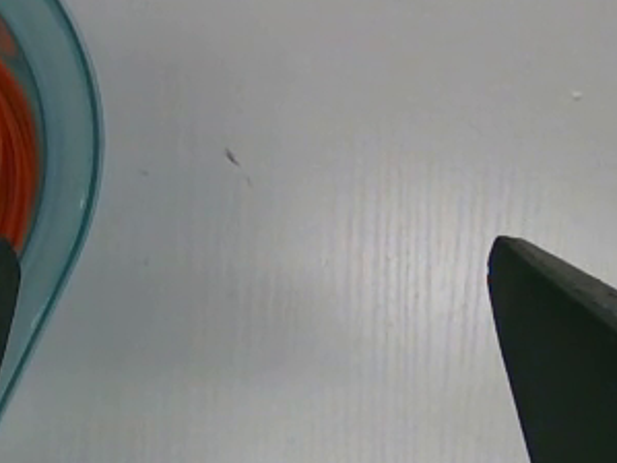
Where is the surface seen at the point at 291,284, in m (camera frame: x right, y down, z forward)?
(-0.007, 0.019, 0.309)

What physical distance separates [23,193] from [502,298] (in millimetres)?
200

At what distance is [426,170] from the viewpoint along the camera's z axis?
312 millimetres

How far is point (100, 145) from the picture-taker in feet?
0.737

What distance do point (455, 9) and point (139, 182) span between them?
0.138 metres

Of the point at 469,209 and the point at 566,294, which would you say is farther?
the point at 469,209

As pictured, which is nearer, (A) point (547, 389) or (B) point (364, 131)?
(A) point (547, 389)

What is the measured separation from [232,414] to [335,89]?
0.128m

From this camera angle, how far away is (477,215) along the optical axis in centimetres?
31.4

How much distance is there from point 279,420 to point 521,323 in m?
0.187

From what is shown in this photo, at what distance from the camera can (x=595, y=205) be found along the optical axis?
31.8 cm

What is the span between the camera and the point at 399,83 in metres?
0.310

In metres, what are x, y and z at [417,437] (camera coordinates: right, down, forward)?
(0.041, 0.077, 0.315)

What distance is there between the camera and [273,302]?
1.011 ft

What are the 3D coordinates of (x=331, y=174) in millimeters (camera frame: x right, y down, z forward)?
(8, -22, 308)

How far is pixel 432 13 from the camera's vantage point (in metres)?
0.310

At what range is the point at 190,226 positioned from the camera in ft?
0.999

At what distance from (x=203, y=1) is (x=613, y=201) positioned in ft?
0.576

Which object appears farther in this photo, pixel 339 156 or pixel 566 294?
pixel 339 156

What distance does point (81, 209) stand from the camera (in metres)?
0.223

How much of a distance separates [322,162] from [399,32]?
5.8 centimetres
